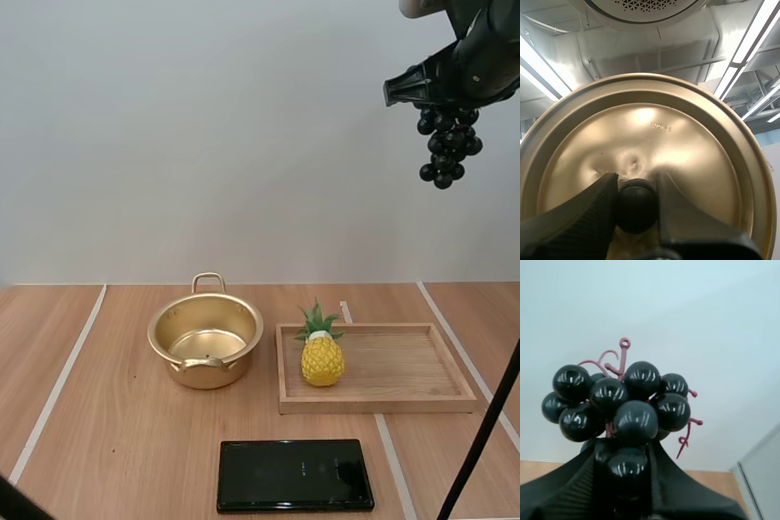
Need depth of pixel (536,77) from the camera. No need to be exact. Answer in a sentence. Answer: Pixel (536,77) appears at a camera distance of 1.9 m.
Is pixel (612,46) or pixel (763,71) the nearer one? Answer in a sentence. Answer: Of pixel (612,46) and pixel (763,71), the one in front from the camera's view is pixel (612,46).
If I drew a straight line from pixel (612,46) to pixel (536,77), how long would it be? No need to be exact. Answer in a sentence. Answer: The distance of pixel (612,46) from pixel (536,77) is about 0.7 m.
please estimate depth for pixel (647,55)
No need to be exact. Answer in a sentence. Answer: From the viewpoint of this photo, pixel (647,55) is 2.2 m away.
From the camera, how far is pixel (580,62)? No need to be exact. Answer in a sentence. Answer: Seen from the camera, pixel (580,62) lies at a depth of 2.1 m.
Say how far pixel (647,55) is from pixel (580,62). No need to be exact. Answer in a sentence. Answer: The vector from pixel (647,55) to pixel (580,62) has a length of 0.7 m.
